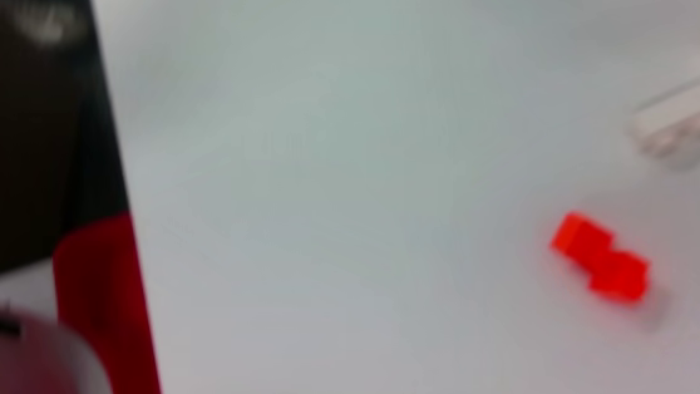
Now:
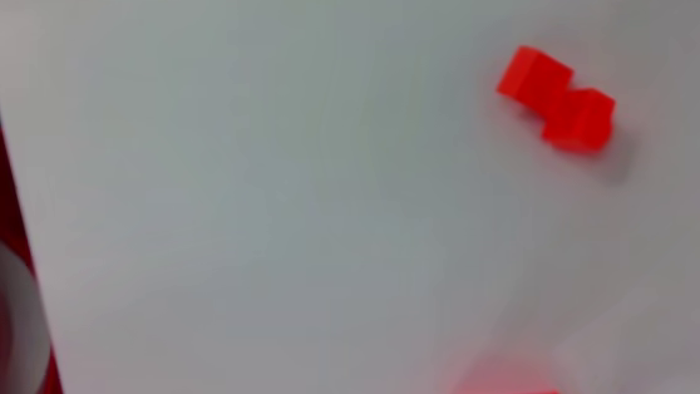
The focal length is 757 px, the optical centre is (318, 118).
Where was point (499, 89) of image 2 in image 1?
[552, 245]
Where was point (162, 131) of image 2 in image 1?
[274, 260]
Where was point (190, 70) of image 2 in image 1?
[298, 212]
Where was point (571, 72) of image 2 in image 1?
[612, 236]
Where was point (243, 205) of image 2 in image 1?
[339, 327]
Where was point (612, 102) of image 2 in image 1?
[648, 263]
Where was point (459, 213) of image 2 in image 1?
[519, 347]
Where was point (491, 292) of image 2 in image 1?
out of view
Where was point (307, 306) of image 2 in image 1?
out of view
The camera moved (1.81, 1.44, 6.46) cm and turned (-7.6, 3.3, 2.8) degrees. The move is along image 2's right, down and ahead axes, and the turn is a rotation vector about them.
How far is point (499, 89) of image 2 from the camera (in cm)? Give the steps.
Match in image 1: (552, 245)
Lens distortion: small
With the camera's turn undone = (552, 245) rotated by (7.6, -3.3, -2.8) degrees = (506, 132)
Disparity in y = 132 - 89 = 43 px
Pixels from centre = 132 - 118 = 14 px
Depth = (focal length · move down - pixels from centre · move ahead) / disparity = (757 · 1.44 - 14 · 6.46) / 43 = (1090.08 - 90.44) / 43 = 999.64 / 43 = 23.2 cm
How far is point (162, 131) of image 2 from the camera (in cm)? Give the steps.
Match in image 1: (274, 260)
Lens distortion: small
With the camera's turn undone = (274, 260) rotated by (7.6, -3.3, -2.8) degrees = (236, 161)
Disparity in x = 236 - 162 = 74 px
Pixels from centre = 236 - 318 = -82 px
Depth = (focal length · move right - pixels from centre · move ahead) / disparity = (757 · 1.81 - (-82) · 6.46) / 74 = (1370.17 - (-529.72)) / 74 = 1899.89 / 74 = 25.7 cm
